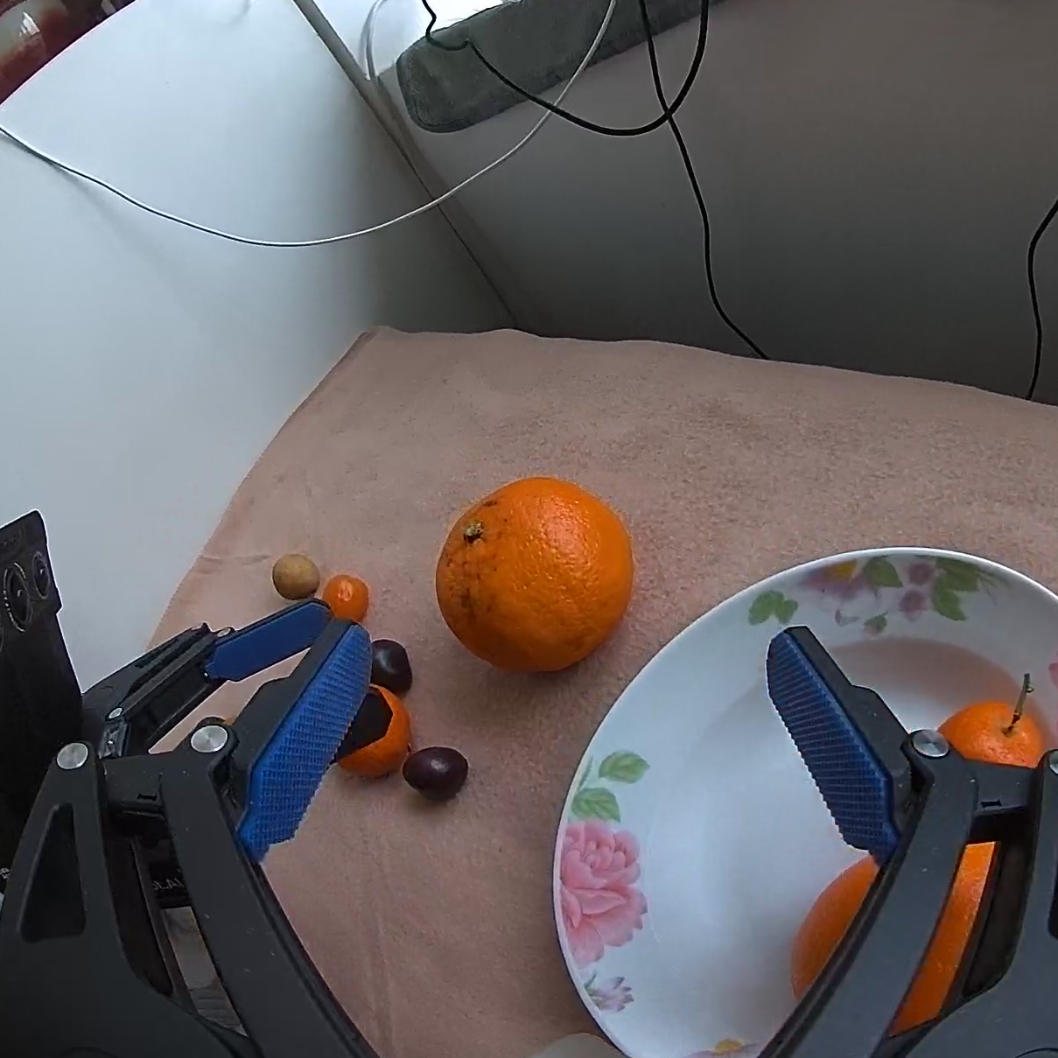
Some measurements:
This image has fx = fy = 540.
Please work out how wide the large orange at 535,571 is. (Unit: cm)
6.9 cm
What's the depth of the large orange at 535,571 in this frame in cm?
16.9 cm
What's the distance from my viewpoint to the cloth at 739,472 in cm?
21.6 cm
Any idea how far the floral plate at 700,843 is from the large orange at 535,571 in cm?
10.3 cm
